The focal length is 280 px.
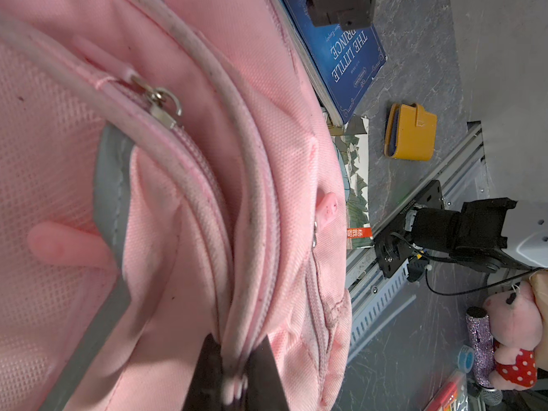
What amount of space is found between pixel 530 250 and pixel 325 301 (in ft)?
1.06

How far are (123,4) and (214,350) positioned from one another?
9.3 centimetres

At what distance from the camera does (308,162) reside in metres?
0.09

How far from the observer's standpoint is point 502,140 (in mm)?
659

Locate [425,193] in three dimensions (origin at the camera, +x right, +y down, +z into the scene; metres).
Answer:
(0.255, -0.021, 0.524)

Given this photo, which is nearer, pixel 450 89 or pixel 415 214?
pixel 415 214

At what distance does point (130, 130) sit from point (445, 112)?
63.5 cm

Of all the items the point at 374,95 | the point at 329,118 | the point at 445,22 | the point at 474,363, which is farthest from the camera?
the point at 474,363

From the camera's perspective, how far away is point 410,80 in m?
0.49

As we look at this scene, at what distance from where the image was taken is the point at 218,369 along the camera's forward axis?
0.226 ft

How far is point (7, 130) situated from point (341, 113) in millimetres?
345

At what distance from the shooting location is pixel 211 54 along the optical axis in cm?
7.3

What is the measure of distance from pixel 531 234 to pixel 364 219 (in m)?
0.17

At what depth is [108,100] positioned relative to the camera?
0.06m

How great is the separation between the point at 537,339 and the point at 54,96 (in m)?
0.87

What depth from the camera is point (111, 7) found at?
0.07m

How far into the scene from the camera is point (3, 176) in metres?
0.07

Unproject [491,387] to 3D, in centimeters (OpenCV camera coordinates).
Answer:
(47.1, 37.6, 70.7)

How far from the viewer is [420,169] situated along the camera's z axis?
52.6 centimetres

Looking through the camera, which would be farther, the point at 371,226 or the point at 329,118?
the point at 371,226

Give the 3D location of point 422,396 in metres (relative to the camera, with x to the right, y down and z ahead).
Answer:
(0.282, 0.346, 0.602)

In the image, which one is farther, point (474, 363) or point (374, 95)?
point (474, 363)

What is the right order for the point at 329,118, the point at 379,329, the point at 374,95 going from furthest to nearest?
the point at 379,329 > the point at 374,95 > the point at 329,118
